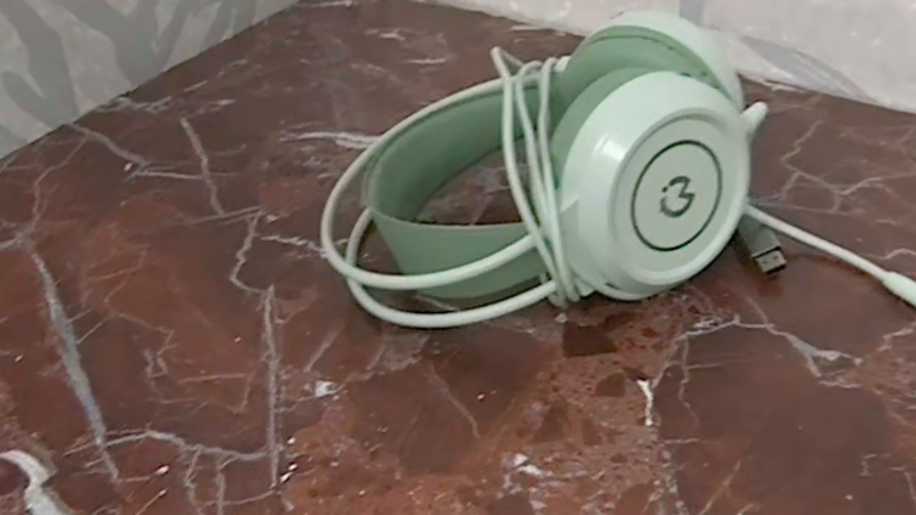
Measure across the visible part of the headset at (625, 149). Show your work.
True size ≈ 14.1 cm
Endpoints: (621, 16), (630, 299)
Size in pixels = sqrt((630 - 621)^2 + (299 - 16)^2) = 283 px
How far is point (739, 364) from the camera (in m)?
0.447
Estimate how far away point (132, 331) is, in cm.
51.7
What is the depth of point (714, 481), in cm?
39.8
